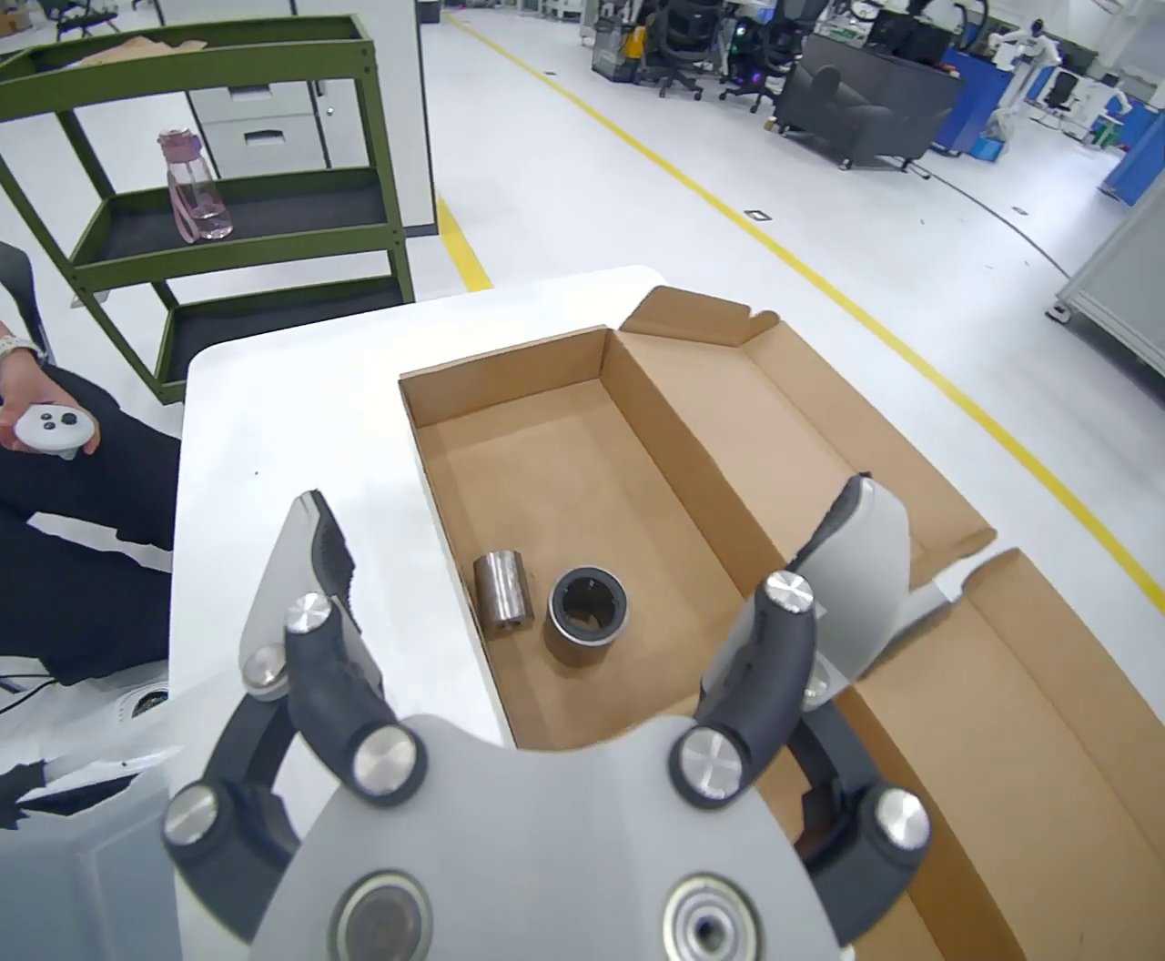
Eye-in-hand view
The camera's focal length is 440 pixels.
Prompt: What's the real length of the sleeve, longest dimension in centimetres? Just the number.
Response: 5.6

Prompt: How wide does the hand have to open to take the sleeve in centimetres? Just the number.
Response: 3.7

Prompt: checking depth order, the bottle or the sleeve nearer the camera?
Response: sleeve

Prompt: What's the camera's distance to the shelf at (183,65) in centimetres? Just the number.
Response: 59.8

